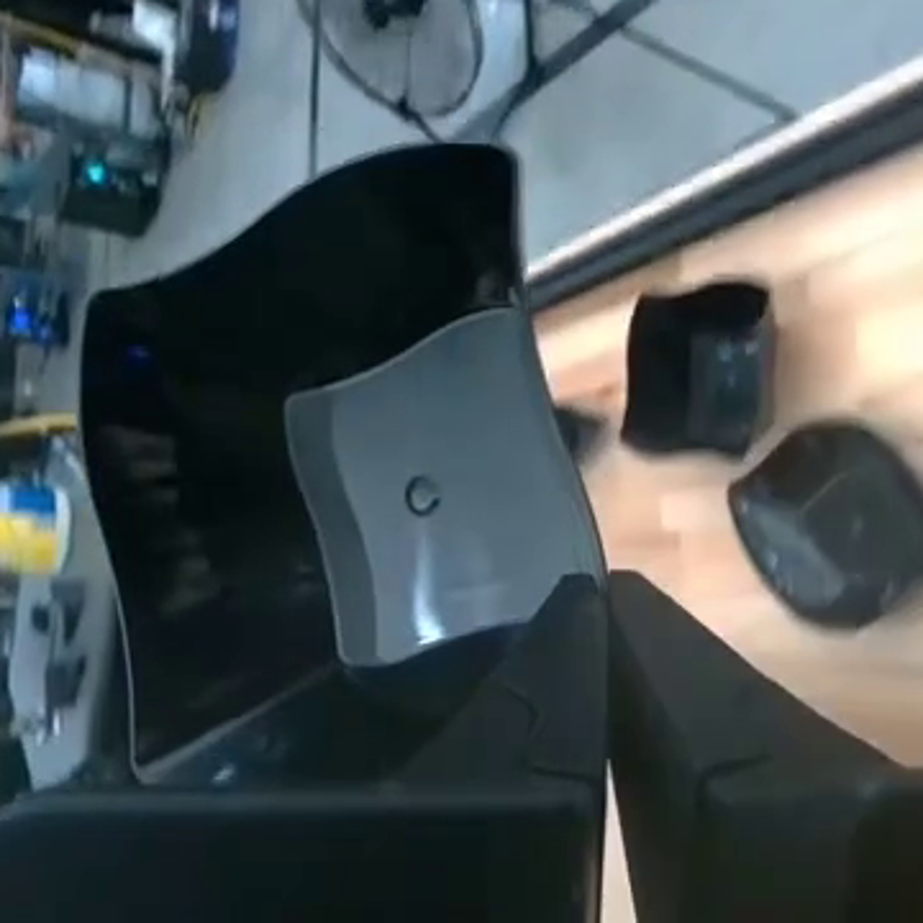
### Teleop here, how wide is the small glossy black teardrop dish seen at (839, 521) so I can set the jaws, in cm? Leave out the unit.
8.1

